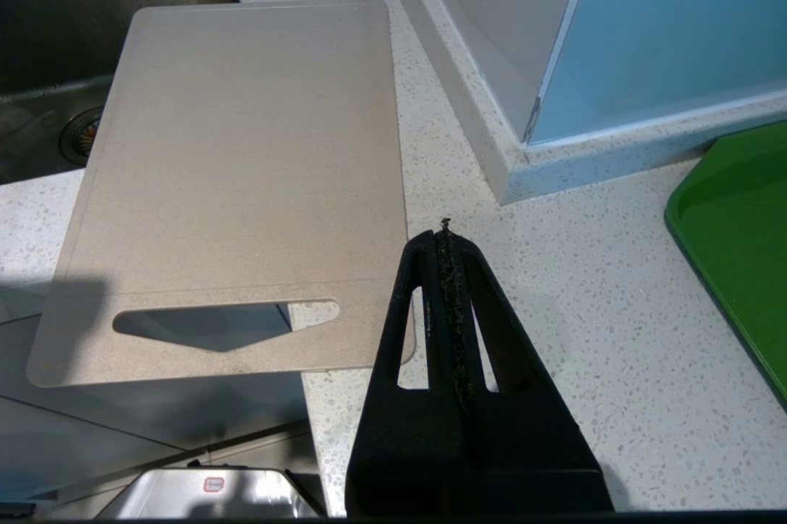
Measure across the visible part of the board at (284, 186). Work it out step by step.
Actual span ~ 24.2 cm
Edge pixels: (76, 199), (401, 180)
Span in pixels = sqrt((401 - 76)**2 + (199 - 180)**2) = 326 px
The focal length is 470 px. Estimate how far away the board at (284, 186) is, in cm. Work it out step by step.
Distance = focal length * actual span / span in pixels = 470 * 24.2 / 326 = 34.9 cm
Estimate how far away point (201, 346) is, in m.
0.31
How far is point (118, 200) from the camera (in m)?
0.34
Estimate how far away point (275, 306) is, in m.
0.32
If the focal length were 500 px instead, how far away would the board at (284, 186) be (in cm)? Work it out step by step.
Distance = focal length * actual span / span in pixels = 500 * 24.2 / 326 = 37.1 cm
